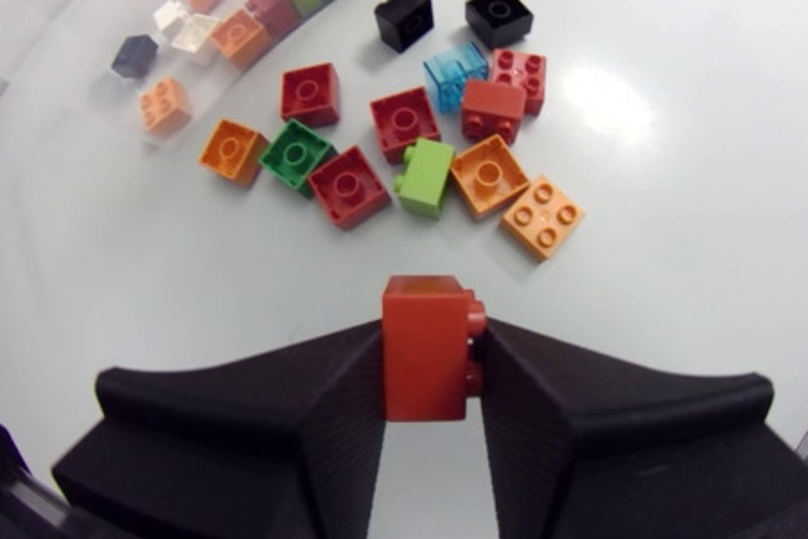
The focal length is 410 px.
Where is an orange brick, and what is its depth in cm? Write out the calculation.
Position in the image: (544, 214)
Opposite edges: (520, 198), (564, 238)
Size in the image = √((564 - 520)² + (238 - 198)²) = 59 px
Actual size ≈ 3.0 cm
Depth = focal length · actual size / size in the image = 410 · 3.0 / 59 = 20.8 cm
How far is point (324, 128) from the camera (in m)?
0.238
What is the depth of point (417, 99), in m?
0.220
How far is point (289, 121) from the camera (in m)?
0.216
